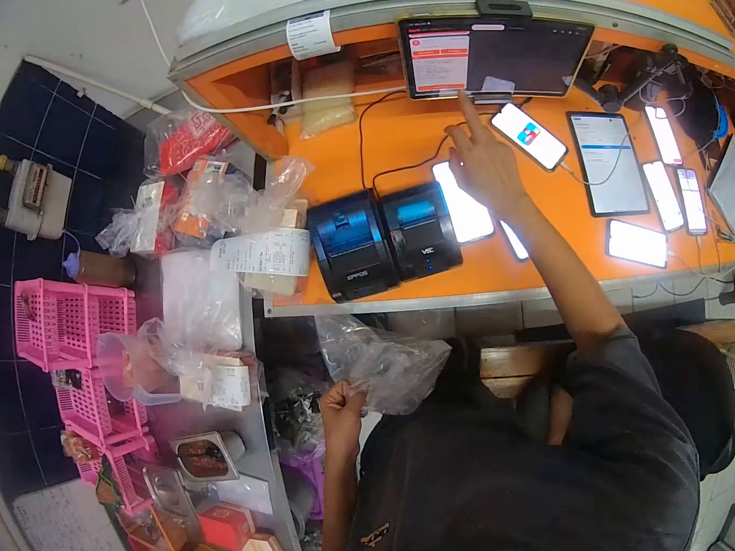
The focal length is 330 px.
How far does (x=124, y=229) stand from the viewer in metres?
0.632

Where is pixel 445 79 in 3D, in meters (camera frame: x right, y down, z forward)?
(0.102, -0.272, 0.393)

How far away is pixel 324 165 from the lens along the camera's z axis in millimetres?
645

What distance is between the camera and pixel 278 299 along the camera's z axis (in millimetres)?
639

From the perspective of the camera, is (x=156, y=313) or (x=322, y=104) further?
(x=156, y=313)

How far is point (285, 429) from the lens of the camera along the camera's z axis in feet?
3.092

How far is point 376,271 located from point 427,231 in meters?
0.106

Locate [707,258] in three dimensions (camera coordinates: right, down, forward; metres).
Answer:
(0.779, -0.028, 0.457)

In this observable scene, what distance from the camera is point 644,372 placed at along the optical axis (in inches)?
9.90

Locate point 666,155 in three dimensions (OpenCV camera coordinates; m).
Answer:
(0.695, -0.280, 0.499)

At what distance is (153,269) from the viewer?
0.780 meters

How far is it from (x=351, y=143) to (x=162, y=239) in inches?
19.79

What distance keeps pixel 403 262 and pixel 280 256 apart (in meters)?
0.204

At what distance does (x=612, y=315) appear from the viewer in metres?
0.319

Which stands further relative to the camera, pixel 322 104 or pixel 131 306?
pixel 131 306

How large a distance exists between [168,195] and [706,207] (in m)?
1.317

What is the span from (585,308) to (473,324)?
1042mm

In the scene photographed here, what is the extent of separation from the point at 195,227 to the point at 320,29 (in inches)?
18.96

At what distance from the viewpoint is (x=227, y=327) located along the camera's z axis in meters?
0.631

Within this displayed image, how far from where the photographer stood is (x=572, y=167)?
1.843ft
